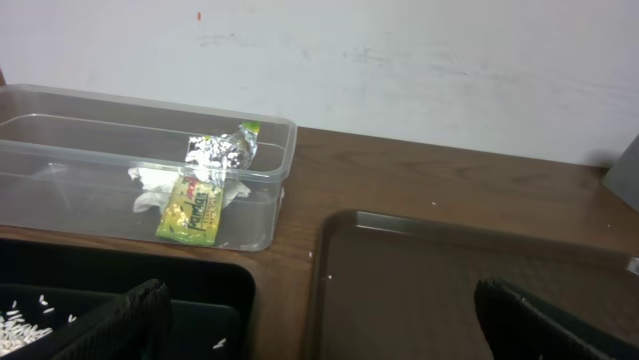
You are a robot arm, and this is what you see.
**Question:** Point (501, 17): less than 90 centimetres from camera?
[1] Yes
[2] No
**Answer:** 1

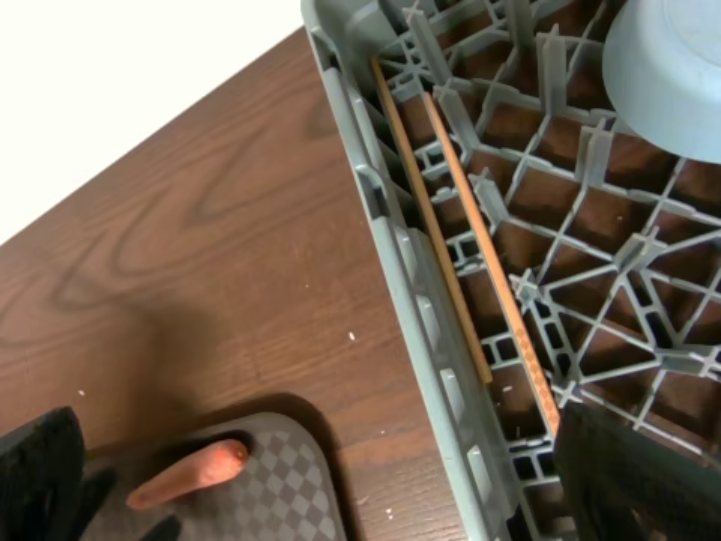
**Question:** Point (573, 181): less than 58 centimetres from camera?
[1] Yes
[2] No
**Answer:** 1

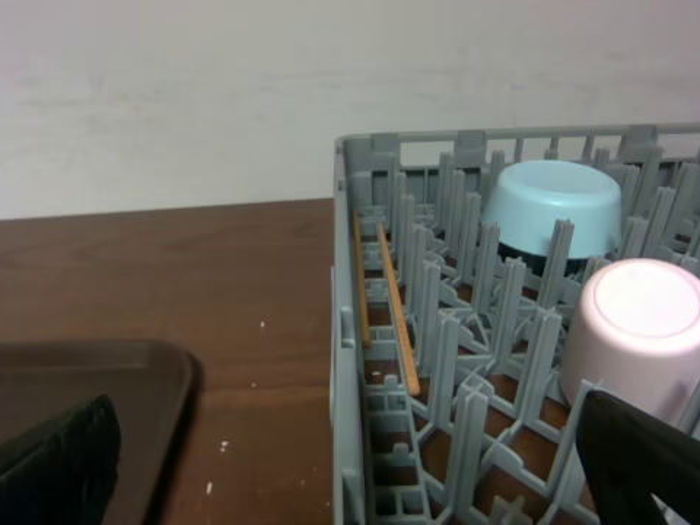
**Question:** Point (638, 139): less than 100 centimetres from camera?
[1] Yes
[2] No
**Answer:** 1

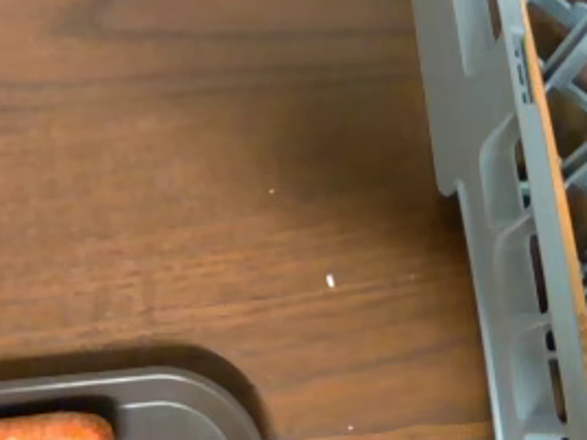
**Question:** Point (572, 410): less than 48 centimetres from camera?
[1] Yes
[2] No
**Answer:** 1

